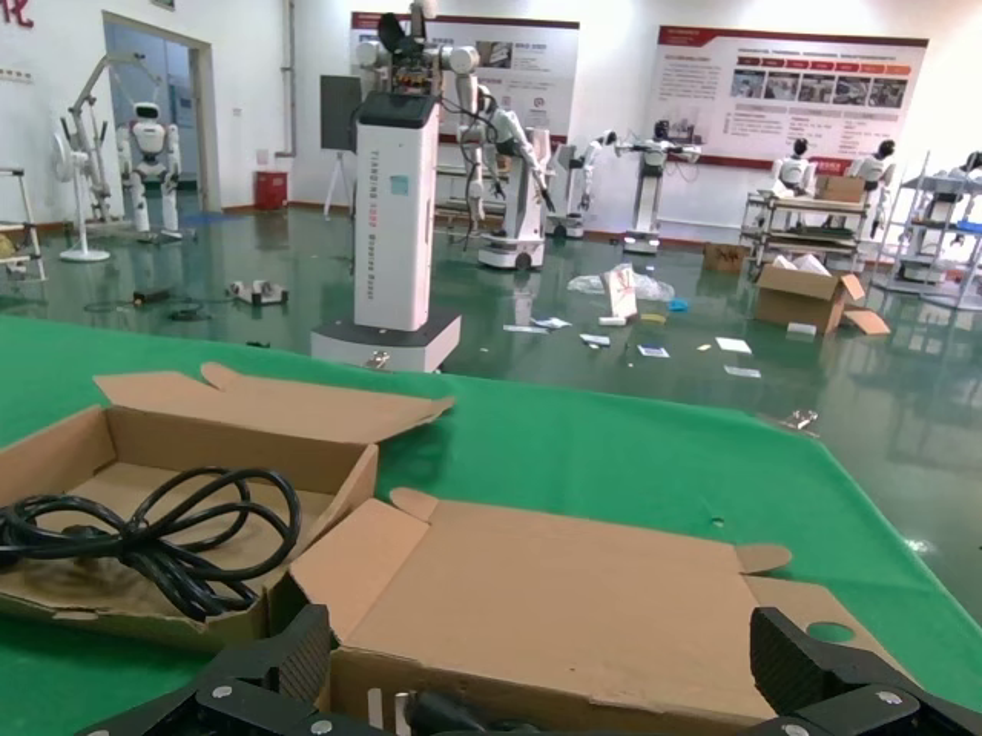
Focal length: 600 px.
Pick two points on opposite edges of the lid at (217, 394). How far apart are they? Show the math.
Actual size ≈ 31.2 cm
Edge pixels: (97, 377), (422, 424)
Size in the image = √((422 - 97)² + (424 - 377)²) = 328 px
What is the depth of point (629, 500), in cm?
53.7
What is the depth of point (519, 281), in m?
5.169
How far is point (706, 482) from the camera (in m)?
0.579
